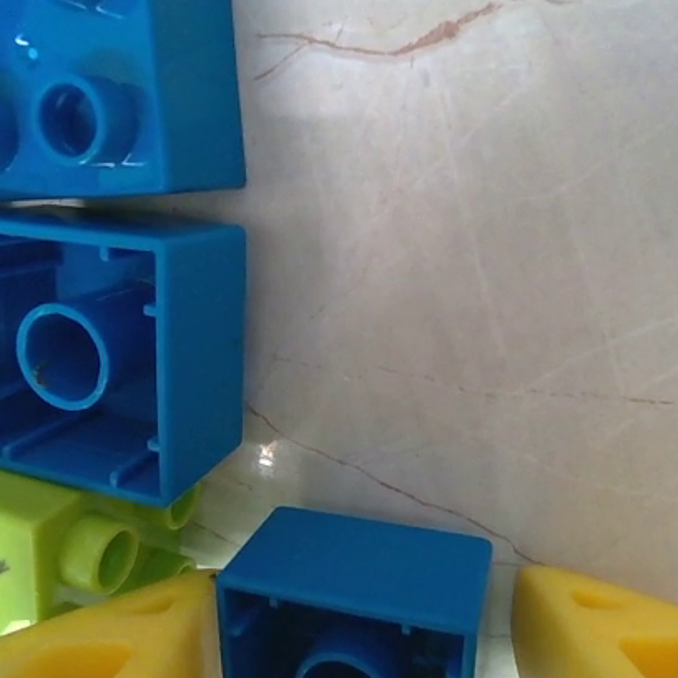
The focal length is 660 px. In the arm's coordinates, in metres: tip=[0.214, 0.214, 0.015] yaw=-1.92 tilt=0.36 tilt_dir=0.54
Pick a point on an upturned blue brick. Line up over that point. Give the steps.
Upturned blue brick: pixel (354, 594)
Spot straight below the gripper: (371, 602)
Error right in the image ≈ 0.002 m
Error up in the image ≈ 0.009 m
Image right, in the arm's axes = (cos(yaw), sin(yaw)) = (cos(-1.92), sin(-1.92)) = (-0.342, -0.940)
Image up, in the arm's axes = (-sin(yaw), cos(yaw)) = (0.940, -0.342)
Move = error right · image right + error up · image up = 0.002 · (-0.342, -0.940) + 0.009 · (0.940, -0.342) = (0.008, -0.005) m
Goal = tip + move = (0.214, 0.214) + (0.008, -0.005) = (0.222, 0.209) m
Distance to move = √(0.008² + (-0.005)²) = 0.009 m
Lined up already (within 0.02 m)? 0.009 < 0.02, so yes
